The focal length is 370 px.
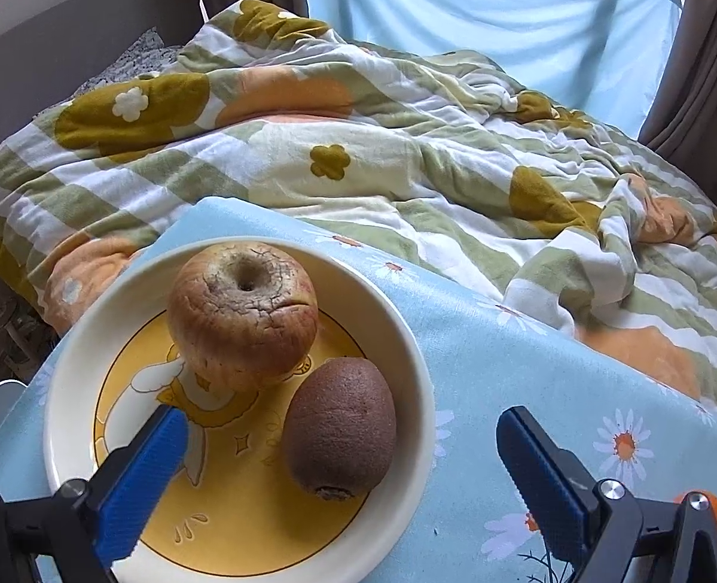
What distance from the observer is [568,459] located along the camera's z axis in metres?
0.075

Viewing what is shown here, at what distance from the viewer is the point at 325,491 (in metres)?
0.132

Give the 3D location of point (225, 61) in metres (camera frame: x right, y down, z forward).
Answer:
(-0.309, -0.554, 0.709)

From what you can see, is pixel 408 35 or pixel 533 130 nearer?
pixel 533 130

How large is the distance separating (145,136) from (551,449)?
2.521ft

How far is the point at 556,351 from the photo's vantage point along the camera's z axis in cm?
21.1

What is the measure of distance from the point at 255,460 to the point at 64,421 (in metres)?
0.109

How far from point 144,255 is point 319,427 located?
0.635 ft

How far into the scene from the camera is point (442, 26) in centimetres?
103.1

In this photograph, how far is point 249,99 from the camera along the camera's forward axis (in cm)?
60.9

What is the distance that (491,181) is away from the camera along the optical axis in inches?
21.58

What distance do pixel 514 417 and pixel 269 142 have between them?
575mm

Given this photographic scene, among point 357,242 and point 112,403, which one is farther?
point 357,242

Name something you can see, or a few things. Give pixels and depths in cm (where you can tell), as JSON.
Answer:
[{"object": "apple", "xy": [243, 317], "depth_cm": 13.8}, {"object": "kiwi", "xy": [341, 428], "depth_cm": 13.8}, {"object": "flowered quilt", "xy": [397, 155], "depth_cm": 56.2}, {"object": "daisy tablecloth", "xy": [547, 377], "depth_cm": 20.0}, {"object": "small orange fruit", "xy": [714, 509]}]

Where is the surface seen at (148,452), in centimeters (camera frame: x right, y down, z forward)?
(-5.5, 4.2, 7.8)

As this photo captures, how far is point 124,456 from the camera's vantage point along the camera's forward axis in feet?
0.239

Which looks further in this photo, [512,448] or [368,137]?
[368,137]

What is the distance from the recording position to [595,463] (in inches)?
6.52
